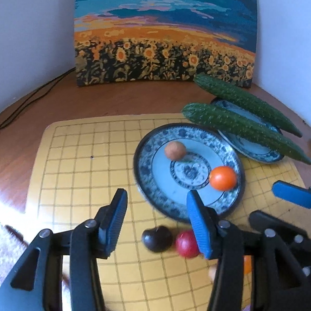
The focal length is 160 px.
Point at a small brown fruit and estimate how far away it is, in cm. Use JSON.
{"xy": [175, 150], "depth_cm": 19.4}
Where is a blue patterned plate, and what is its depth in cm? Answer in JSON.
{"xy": [152, 182], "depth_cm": 18.1}
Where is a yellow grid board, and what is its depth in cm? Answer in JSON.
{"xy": [79, 162], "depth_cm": 19.3}
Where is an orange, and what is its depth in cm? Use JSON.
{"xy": [222, 177], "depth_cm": 16.9}
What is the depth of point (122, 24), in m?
0.251
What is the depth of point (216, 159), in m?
0.215
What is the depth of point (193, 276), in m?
0.124
